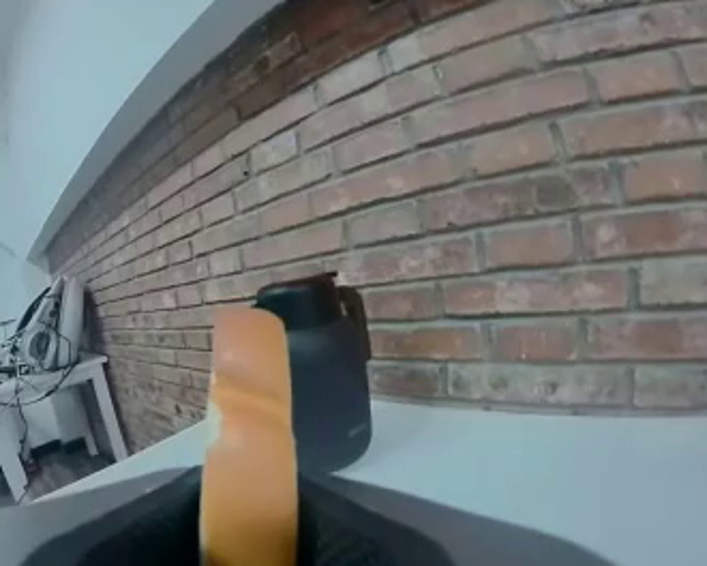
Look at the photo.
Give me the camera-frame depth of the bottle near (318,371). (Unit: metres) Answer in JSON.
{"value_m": 0.309}
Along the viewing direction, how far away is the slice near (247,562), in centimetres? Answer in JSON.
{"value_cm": 7.0}
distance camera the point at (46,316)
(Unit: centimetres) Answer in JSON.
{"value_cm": 85.9}
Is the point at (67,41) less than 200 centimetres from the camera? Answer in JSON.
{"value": true}
